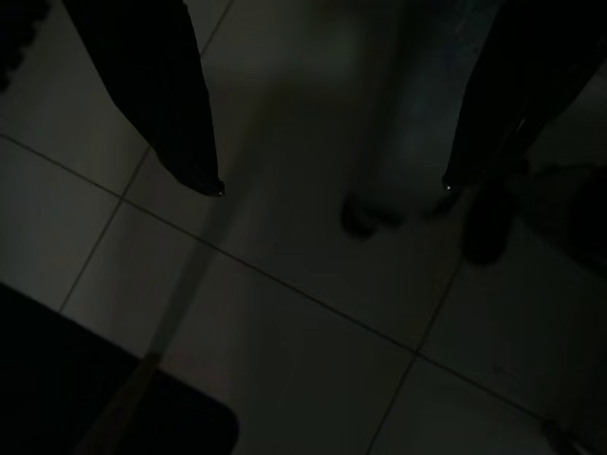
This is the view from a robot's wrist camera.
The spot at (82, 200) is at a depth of 72.2cm.
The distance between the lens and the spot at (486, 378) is 64.2cm.
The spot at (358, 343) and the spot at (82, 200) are 59.2cm apart.
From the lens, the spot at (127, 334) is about 69.9cm away.
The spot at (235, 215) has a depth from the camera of 69.5cm.
